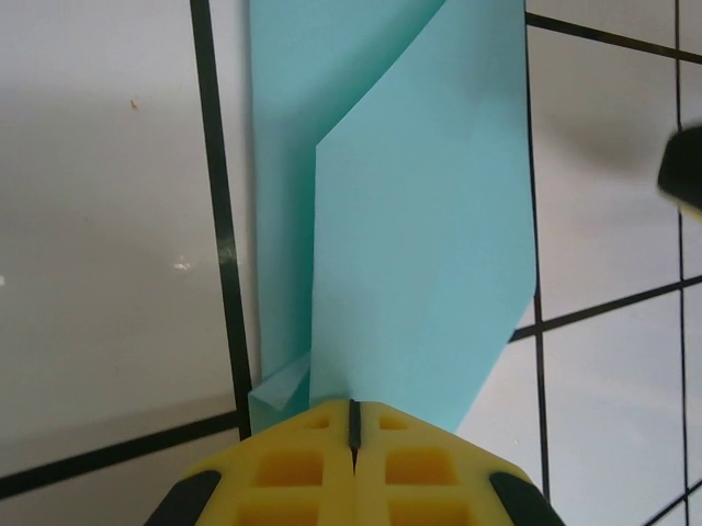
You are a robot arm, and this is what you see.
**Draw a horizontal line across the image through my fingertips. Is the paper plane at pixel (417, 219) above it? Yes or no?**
yes

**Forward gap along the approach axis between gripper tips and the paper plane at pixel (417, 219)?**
41 mm

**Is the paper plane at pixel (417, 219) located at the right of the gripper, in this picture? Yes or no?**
yes

